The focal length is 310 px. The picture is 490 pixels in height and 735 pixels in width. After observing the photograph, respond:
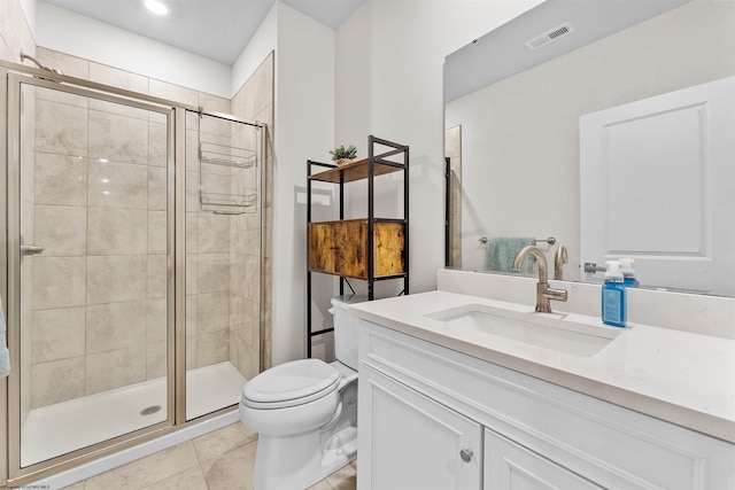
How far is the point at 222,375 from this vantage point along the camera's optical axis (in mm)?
2148

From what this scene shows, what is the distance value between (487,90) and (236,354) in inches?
87.2

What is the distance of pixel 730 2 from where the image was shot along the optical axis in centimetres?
76

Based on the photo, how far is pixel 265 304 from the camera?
6.51 ft

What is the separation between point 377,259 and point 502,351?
0.85 metres

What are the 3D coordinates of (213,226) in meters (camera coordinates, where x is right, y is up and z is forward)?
(-1.07, 0.13, 2.13)

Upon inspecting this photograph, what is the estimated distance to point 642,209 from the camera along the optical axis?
0.87 metres

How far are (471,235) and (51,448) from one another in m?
2.15

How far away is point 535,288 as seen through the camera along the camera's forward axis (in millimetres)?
1078

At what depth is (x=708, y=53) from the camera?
784 millimetres

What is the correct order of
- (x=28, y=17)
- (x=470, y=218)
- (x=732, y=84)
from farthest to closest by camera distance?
(x=28, y=17) → (x=470, y=218) → (x=732, y=84)

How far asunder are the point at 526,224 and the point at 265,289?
1551mm

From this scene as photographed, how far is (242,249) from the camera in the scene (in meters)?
2.17

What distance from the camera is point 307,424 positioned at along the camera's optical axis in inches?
49.3

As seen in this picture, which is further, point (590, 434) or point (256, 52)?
point (256, 52)

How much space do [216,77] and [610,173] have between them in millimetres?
2715

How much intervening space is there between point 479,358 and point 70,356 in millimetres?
2225

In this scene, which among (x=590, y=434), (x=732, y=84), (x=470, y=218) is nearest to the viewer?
(x=590, y=434)

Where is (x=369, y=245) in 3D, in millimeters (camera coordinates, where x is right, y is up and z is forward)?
(8, 0, 1396)

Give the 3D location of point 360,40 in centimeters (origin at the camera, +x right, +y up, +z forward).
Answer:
(-5, 126, 190)

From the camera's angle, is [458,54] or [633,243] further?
[458,54]

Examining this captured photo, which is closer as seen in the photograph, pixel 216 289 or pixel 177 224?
pixel 177 224

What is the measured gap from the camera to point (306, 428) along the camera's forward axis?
126 cm
